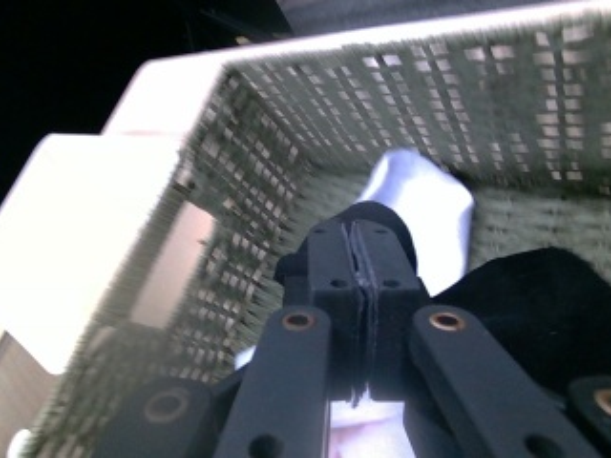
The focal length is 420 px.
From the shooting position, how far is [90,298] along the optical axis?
37.7cm

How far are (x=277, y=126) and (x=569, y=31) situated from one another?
20.0 centimetres

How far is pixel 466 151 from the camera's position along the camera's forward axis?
0.803 ft

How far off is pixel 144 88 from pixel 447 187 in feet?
1.637

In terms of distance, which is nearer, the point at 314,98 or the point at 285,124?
the point at 314,98

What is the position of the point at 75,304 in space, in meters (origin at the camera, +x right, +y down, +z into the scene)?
(-0.209, 0.069, 0.379)

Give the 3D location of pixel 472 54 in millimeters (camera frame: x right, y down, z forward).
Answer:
(72, -76, 177)

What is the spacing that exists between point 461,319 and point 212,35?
168.8 centimetres

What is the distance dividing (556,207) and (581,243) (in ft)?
0.081

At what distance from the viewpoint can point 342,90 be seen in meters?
0.242

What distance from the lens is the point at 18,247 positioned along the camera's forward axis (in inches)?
19.06

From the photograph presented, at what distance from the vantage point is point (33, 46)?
1.193m

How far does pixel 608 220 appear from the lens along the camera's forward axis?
0.704 ft

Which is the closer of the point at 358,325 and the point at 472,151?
the point at 358,325

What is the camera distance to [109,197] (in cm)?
43.2

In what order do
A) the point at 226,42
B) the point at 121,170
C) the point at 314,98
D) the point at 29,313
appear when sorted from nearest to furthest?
the point at 314,98
the point at 29,313
the point at 121,170
the point at 226,42

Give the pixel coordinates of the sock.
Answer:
(566, 315)

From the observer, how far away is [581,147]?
200 millimetres
